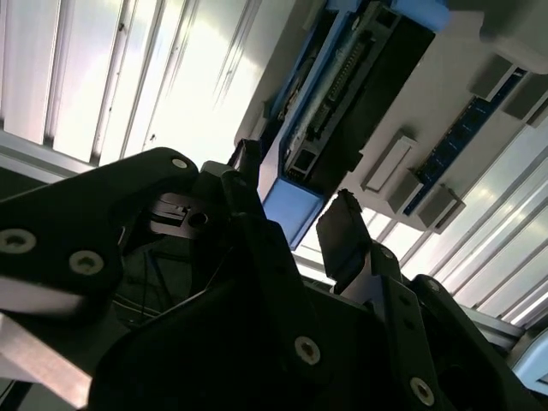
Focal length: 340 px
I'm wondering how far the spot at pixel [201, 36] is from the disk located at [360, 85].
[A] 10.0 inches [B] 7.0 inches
[B]
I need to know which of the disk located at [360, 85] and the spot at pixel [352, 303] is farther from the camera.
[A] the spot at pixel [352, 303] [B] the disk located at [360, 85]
[B]
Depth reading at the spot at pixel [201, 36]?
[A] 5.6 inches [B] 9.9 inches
[B]
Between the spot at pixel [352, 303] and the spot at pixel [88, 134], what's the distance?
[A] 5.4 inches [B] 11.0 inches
[B]
